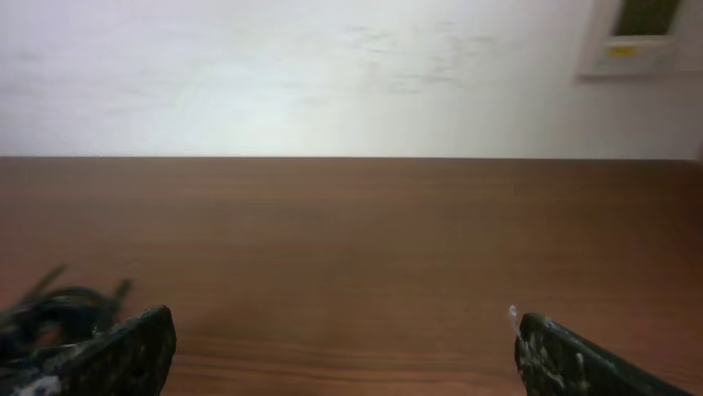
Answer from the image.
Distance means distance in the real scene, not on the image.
1. Measure the straight-line distance from pixel (415, 355) to pixel (23, 193).
Going straight from pixel (415, 355) to pixel (23, 193) covers 60.6 cm.
2. Where along the depth axis is pixel (170, 18), counting from the camera?
Measured from the camera, pixel (170, 18) is 53.2 cm away.
3. Tell me the distance from the camera to pixel (149, 230).
The camera sees pixel (149, 230) at a depth of 43.6 cm.
4. What's the camera depth reading for pixel (415, 355)?
Relative to the camera, pixel (415, 355) sits at a depth of 28.1 cm.
5. I'd like the distance from the camera to pixel (23, 193).
Seen from the camera, pixel (23, 193) lies at a depth of 52.7 cm.
6. In this photo, does pixel (204, 80) lie less than 140 cm from the point the shot was taken from? Reply YES or NO.
YES
7. Pixel (466, 248) is how far from the camera?
Pixel (466, 248) appears at a camera distance of 40.1 cm.
8. Where along the depth axis is pixel (189, 239), counting from the camera?
The distance from the camera to pixel (189, 239) is 41.9 cm.
